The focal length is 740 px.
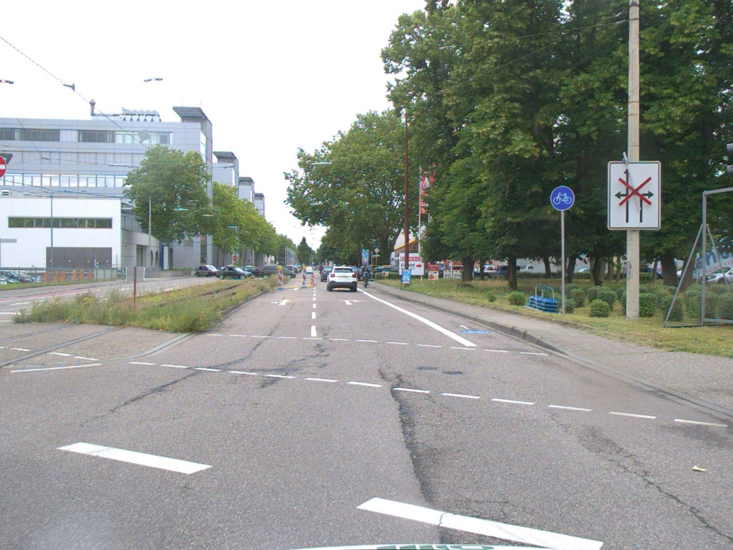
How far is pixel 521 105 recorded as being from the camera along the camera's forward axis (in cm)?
3808

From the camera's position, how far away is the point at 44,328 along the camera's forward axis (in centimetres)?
1713

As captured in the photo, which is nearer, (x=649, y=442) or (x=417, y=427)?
(x=649, y=442)

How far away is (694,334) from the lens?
1366 centimetres

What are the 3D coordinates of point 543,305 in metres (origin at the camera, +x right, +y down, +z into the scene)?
(5.38, 0.86, 22.29)

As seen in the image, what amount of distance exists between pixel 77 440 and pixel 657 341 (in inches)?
420

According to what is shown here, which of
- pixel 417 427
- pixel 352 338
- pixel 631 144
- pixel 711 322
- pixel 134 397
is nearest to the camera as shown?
pixel 417 427

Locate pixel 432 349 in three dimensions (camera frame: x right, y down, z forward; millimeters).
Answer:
(1149, 1243, 12874)

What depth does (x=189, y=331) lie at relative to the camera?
16.9 metres

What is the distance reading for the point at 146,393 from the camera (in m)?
8.65

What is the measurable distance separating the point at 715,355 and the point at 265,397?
759cm

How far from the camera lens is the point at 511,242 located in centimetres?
3959

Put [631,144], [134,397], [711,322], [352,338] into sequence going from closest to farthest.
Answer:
[134,397] → [352,338] → [711,322] → [631,144]

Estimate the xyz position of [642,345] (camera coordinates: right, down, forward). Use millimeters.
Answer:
(4992, 1221, 13182)

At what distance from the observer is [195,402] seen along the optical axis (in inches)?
318

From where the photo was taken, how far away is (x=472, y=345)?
13.7 metres

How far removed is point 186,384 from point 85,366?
236cm

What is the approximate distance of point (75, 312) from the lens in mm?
20541

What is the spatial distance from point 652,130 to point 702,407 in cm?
3005

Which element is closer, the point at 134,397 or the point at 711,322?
the point at 134,397

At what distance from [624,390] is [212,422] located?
506cm

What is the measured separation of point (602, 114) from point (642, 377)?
2639cm
